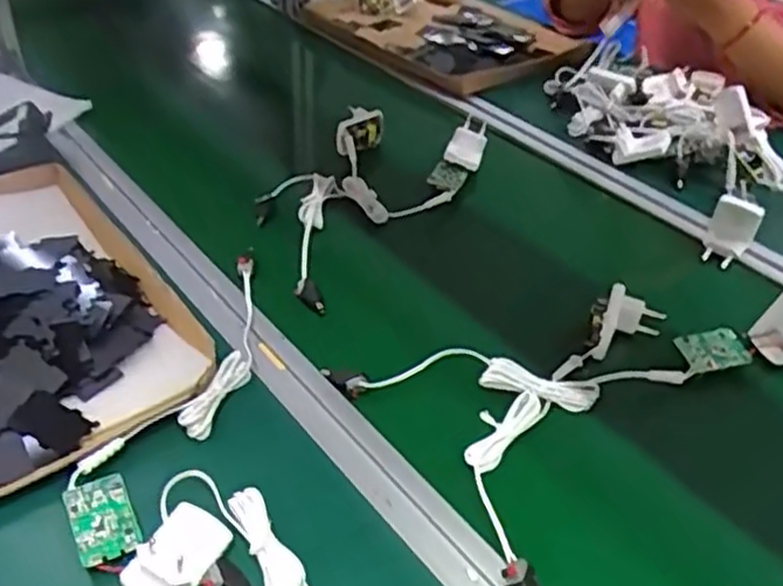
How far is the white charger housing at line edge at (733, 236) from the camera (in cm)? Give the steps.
Opposite edges: (750, 201), (721, 268)
Physical size ≈ 6.7 cm
Size in pixels = √((750 − 721)² + (268 − 201)²) = 73 px
Focal length ≈ 780 px
Depth = focal length × physical size ÷ size in pixels = 780 × 6.7 ÷ 73 = 71.6 cm
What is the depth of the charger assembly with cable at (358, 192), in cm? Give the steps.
Opposite edges: (294, 289), (485, 122)
Physical size ≈ 25.3 cm
Size in pixels = √((485 − 294)² + (289 − 122)²) = 254 px
Depth = focal length × physical size ÷ size in pixels = 780 × 25.3 ÷ 254 = 77.7 cm
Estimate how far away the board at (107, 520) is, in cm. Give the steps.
Opposite edges: (90, 481), (114, 559)
Physical size ≈ 4.9 cm
Size in pixels = √((114 − 90)² + (559 − 481)²) = 82 px
Depth = focal length × physical size ÷ size in pixels = 780 × 4.9 ÷ 82 = 46.6 cm
